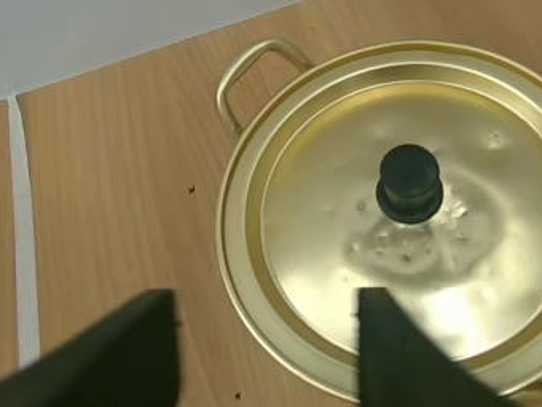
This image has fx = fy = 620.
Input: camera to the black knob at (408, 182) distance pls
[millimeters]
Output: 239 millimeters
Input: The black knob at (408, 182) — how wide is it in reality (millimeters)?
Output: 26 millimeters
